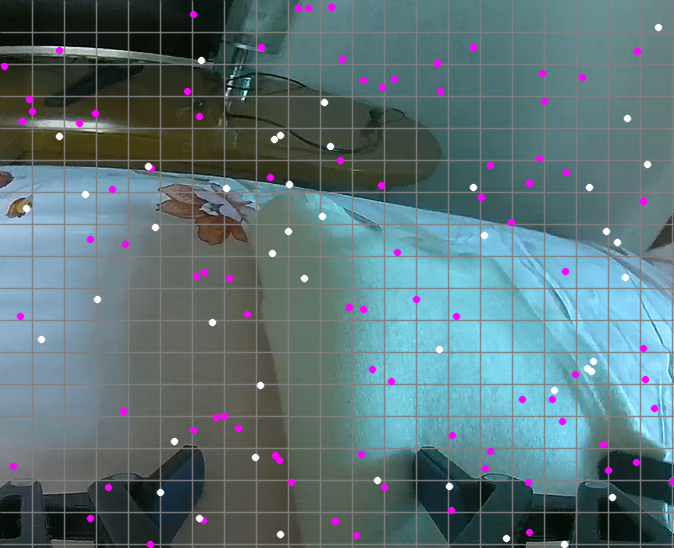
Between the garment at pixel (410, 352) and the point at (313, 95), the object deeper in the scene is the point at (313, 95).
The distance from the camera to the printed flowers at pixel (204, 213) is 25.7 cm.
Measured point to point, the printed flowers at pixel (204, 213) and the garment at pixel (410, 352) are 15.3 cm apart.
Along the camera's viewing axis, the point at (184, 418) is 15.2 cm out.
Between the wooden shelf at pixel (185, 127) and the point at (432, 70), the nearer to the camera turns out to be the wooden shelf at pixel (185, 127).
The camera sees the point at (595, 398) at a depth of 19.3 cm.
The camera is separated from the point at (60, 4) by 48.1 cm.
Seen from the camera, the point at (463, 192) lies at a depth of 122.1 cm.
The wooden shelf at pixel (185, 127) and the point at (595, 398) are 55.1 cm apart.
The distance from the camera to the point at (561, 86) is 107.7 cm.
